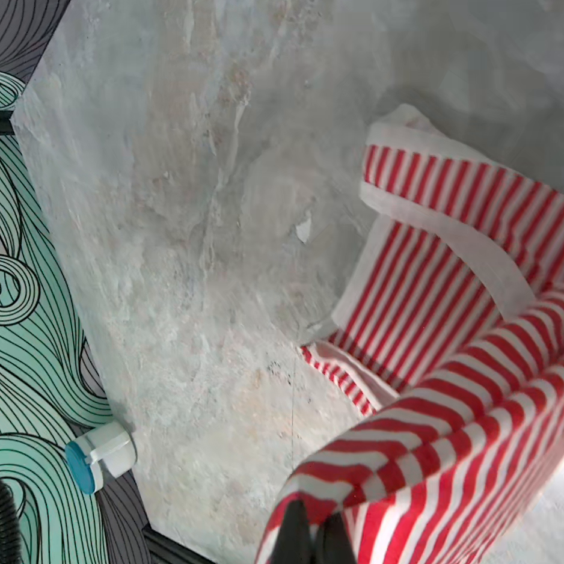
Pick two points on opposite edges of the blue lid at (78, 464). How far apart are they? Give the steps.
True size ≈ 8.3 cm
Edge pixels: (68, 444), (92, 493)
Apparent size = √((92 − 68)² + (493 − 444)²) = 55 px
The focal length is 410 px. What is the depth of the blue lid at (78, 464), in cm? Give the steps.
Depth = focal length × true size / apparent size = 410 × 8.3 / 55 = 61.9 cm
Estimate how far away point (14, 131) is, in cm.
66.5
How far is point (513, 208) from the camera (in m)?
0.214
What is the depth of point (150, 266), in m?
0.498
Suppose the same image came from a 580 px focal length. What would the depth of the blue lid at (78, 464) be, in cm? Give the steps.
Depth = focal length × true size / apparent size = 580 × 8.3 / 55 = 87.5 cm
